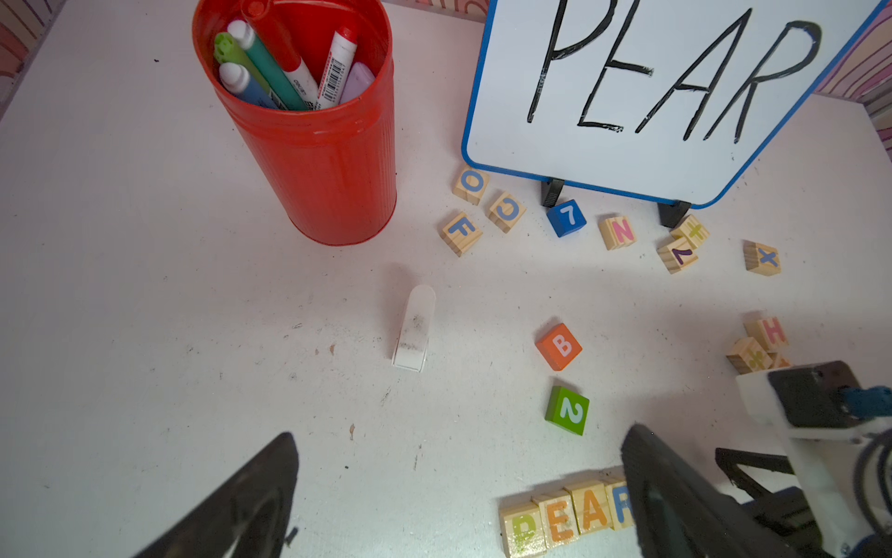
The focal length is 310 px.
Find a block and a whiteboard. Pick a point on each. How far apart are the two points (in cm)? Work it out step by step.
Block: at (559, 345), depth ≈ 29.0 cm
Whiteboard: at (633, 97), depth ≈ 28.5 cm
Difference in the image plane ≈ 22.3 cm
Depth difference = 29.0 − 28.5 = 0.5 cm
Total distance = √(difference in the image plane² + depth difference²) = √(22.3² + 0.5²) = 22.3 cm
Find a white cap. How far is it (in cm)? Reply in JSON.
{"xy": [233, 72], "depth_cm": 17.3}
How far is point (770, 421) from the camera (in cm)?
20.6
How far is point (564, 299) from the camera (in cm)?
31.8
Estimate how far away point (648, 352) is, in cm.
31.6
